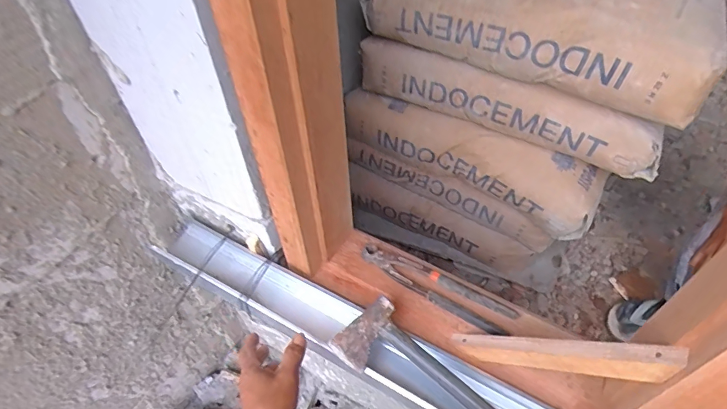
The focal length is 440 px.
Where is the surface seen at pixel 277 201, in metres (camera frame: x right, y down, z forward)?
(-0.104, -0.004, 0.533)

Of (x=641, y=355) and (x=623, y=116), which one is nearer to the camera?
(x=641, y=355)

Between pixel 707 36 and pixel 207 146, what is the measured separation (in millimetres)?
687

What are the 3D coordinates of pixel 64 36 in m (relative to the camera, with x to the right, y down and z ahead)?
(-0.351, -0.197, 0.516)

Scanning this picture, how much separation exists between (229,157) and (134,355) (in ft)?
1.615

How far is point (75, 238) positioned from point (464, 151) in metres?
0.677

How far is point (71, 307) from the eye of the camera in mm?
646

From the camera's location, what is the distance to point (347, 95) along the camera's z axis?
3.278 feet

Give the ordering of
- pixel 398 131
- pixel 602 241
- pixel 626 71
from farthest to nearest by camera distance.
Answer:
pixel 602 241
pixel 398 131
pixel 626 71

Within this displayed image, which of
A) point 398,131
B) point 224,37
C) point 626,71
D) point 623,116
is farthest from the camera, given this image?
point 398,131

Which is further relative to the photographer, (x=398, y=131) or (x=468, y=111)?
(x=398, y=131)

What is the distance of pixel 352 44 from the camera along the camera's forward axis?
1037 mm

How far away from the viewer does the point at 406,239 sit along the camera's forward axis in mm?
1188

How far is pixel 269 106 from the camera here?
1.359 ft

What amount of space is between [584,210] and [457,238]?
318 mm

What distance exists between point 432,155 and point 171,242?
1.744ft

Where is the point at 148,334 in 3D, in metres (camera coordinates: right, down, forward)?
(-0.395, 0.239, 0.807)

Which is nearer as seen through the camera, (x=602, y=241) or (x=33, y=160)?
(x=33, y=160)

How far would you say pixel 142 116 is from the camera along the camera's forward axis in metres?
0.578

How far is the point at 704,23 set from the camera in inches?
24.12

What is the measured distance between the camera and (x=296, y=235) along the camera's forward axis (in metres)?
0.562

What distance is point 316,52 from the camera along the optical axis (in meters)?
0.415

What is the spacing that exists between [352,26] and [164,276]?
26.24 inches
